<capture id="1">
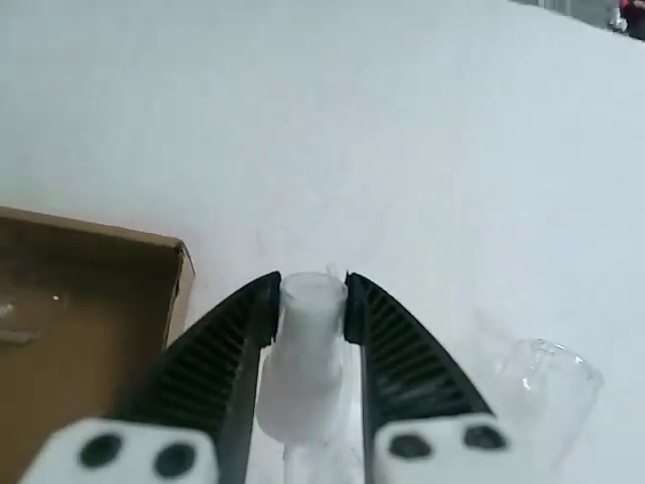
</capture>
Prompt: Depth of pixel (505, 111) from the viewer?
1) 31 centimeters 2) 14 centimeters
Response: 1

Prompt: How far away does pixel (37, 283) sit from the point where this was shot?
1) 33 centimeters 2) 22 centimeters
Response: 2

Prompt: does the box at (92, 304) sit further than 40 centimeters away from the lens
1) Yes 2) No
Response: 2

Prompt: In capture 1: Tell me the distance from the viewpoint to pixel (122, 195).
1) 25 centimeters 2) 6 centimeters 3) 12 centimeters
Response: 1

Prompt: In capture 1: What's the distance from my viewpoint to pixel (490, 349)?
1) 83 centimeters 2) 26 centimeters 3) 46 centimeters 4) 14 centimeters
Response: 2

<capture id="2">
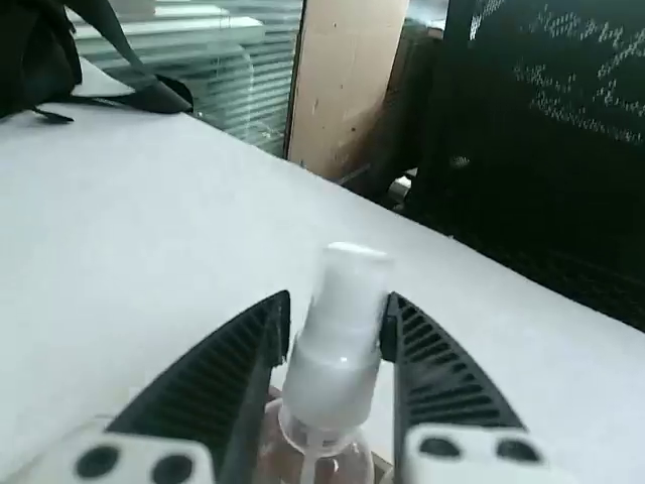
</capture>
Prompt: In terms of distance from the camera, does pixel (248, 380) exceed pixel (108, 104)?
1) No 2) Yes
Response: 1

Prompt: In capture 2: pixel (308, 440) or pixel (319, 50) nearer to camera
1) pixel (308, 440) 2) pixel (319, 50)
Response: 1

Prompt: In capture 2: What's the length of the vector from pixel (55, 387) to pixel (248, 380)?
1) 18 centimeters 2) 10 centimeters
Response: 1

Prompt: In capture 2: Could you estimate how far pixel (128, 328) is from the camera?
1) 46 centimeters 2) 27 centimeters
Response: 2

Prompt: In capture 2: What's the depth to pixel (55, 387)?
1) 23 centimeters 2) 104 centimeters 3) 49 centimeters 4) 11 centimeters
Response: 1

